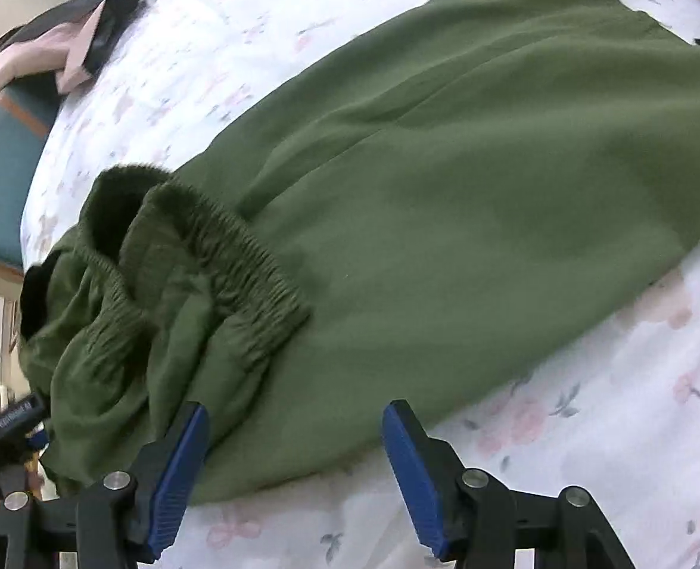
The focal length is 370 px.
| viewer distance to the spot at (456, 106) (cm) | 18 |
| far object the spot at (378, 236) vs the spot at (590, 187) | spot at (378, 236) |
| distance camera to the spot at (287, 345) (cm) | 18 |
